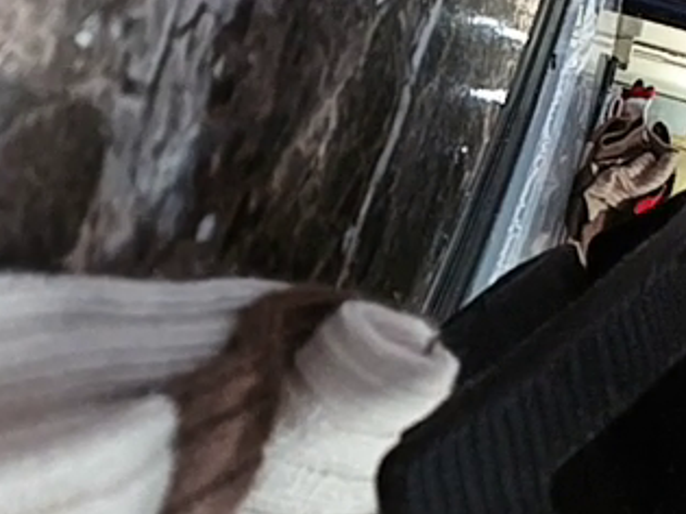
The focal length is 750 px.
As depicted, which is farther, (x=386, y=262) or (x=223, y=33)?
(x=386, y=262)

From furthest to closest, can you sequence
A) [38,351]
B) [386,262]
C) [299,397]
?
[386,262] → [299,397] → [38,351]

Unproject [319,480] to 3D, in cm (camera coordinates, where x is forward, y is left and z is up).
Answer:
(7.4, 0.2, -2.3)

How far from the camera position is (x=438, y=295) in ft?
0.65

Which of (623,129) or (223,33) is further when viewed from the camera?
(623,129)

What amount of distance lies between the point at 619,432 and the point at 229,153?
48 millimetres

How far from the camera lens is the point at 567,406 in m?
0.07

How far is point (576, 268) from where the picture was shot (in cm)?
14.0

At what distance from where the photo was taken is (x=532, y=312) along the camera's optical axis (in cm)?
13.2

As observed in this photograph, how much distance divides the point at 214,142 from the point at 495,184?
173mm

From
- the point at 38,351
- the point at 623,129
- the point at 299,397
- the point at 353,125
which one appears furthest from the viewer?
the point at 623,129

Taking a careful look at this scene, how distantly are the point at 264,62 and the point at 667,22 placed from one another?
2.572 feet

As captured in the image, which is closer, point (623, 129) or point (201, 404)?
point (201, 404)

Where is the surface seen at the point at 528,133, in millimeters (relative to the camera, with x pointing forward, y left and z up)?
(281, -72, 47)

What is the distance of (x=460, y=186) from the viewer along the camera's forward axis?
0.19 meters

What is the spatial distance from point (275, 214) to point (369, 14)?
0.103ft

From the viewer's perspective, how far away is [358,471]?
0.247 ft

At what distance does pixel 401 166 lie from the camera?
132 mm

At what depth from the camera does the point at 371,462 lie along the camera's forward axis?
0.07 m

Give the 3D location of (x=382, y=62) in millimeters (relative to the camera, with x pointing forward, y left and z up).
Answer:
(108, -6, 29)

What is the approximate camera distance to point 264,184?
83mm

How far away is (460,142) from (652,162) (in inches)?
21.63

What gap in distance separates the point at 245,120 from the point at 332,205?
3.3cm
